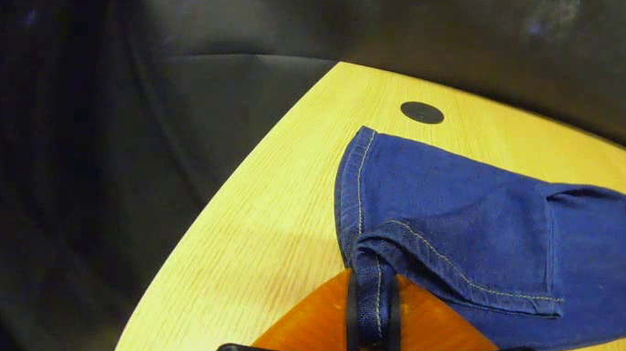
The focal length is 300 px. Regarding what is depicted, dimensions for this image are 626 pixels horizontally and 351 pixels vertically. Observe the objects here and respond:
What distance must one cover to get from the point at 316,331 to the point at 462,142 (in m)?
0.260

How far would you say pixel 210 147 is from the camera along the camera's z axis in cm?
49.3

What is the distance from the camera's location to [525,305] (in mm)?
116

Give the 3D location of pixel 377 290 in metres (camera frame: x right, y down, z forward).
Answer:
(0.028, 0.062, 0.125)

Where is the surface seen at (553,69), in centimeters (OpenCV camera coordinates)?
(34.0, -17.9, 29.0)

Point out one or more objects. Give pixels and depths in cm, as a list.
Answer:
- yellow wooden table (234,260): 15.1 cm

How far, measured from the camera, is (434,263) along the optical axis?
0.455 feet

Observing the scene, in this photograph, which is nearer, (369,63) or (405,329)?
(405,329)

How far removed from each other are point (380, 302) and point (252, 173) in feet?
0.440

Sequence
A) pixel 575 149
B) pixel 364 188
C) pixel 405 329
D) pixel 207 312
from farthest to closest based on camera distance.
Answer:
1. pixel 575 149
2. pixel 364 188
3. pixel 207 312
4. pixel 405 329

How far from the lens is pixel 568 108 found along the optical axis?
1.054 ft

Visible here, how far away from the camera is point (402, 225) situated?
158 millimetres

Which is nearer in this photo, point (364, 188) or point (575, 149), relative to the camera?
point (364, 188)

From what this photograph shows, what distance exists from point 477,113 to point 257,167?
0.292 metres

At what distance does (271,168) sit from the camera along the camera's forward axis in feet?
0.703

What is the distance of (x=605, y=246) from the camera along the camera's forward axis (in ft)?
0.455

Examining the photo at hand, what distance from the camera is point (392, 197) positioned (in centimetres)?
19.2

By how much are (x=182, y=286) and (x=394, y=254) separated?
11.6 cm
